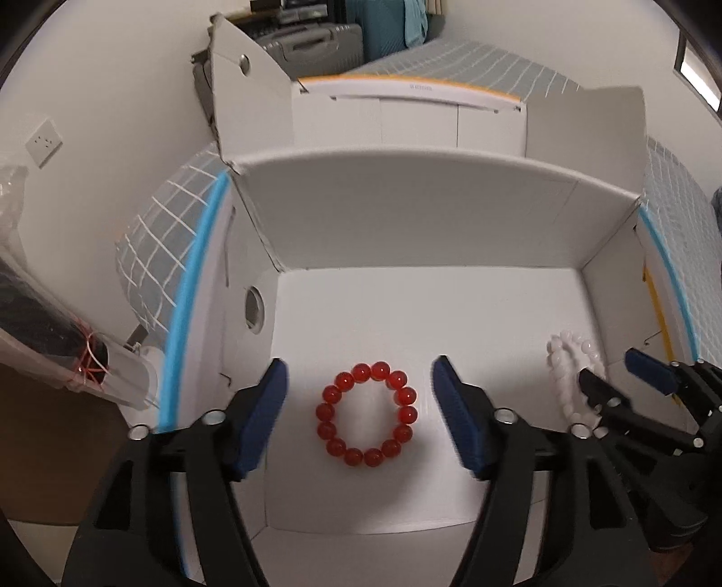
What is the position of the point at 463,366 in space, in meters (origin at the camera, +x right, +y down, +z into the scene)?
(0.084, 0.056, 0.207)

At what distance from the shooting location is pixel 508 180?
0.156 metres

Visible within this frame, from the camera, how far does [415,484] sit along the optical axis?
0.549 feet

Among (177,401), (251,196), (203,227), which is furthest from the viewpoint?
(251,196)

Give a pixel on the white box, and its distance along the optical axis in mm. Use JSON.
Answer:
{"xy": [406, 235], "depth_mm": 209}

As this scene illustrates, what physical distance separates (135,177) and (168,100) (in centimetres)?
23.6

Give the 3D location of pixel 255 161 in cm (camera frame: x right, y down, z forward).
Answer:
(-6.2, -8.0, 14.3)

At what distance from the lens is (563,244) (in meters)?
0.210

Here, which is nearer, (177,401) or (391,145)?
(177,401)

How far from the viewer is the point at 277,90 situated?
0.768 ft

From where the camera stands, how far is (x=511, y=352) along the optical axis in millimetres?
210

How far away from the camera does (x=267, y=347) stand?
0.210 m

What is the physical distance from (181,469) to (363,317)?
0.597 feet

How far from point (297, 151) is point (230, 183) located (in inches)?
1.72

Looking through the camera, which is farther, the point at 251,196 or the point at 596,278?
the point at 596,278

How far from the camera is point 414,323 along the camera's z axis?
0.225 m

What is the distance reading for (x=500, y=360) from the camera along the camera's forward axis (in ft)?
0.681

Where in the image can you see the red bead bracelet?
(367, 413)

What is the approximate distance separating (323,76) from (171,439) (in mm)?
811
